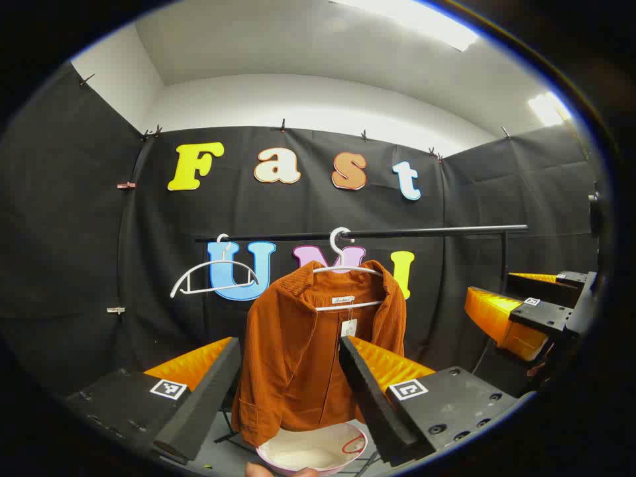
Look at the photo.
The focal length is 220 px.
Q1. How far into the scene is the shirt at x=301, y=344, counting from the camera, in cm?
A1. 40 centimeters

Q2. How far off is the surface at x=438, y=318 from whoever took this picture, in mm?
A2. 1115 millimeters

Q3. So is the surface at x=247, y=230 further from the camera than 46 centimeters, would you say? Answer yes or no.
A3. Yes

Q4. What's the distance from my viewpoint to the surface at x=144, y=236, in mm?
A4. 817 millimeters

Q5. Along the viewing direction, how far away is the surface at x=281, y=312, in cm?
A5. 40 centimeters

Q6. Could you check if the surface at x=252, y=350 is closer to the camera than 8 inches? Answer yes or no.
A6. No

